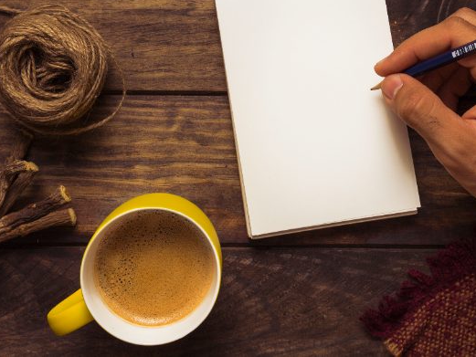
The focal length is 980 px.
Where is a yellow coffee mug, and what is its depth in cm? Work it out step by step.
Position in the image: (104, 315)
Edges: (58, 335), (206, 216)
Size in the image = sqrt((206 - 58)^2 + (335 - 216)^2) = 190 px
True size: about 12.1 cm
Depth = focal length * true size / size in the image = 980 * 12.1 / 190 = 62.4 cm
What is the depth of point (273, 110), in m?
0.675
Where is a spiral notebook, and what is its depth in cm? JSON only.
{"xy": [312, 94], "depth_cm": 67.7}
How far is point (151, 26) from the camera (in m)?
0.684
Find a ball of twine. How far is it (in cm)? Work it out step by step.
Position in the image: (49, 67)
Edges: (45, 128), (53, 5)
Size in the image = sqrt((53 - 45)^2 + (128 - 5)^2) = 123 px
True size: about 8.0 cm
Depth = focal length * true size / size in the image = 980 * 8.0 / 123 = 63.7 cm
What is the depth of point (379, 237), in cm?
68.7
